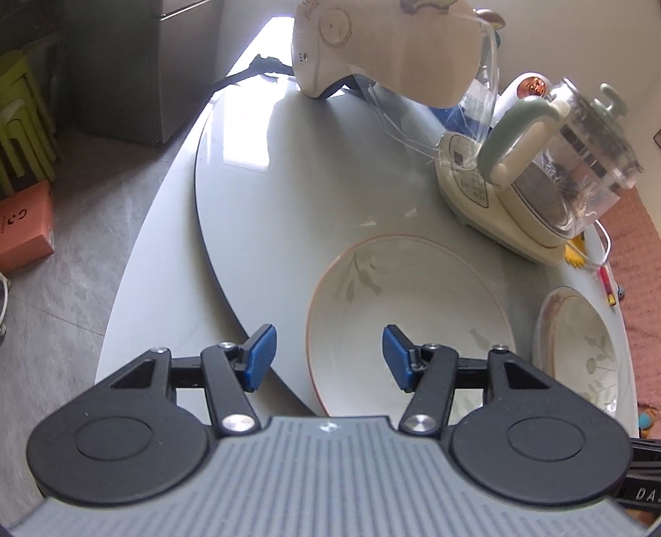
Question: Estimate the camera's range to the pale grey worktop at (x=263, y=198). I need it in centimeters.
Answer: 28.1 cm.

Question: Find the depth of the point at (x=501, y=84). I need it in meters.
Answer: 1.305 m.

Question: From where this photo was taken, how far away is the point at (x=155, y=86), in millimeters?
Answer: 948 mm.

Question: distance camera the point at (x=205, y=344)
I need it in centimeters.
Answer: 22.1 cm.

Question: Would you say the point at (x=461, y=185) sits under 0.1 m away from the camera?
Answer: No.

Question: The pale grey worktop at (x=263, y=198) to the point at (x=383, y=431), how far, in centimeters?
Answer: 25.3 cm.

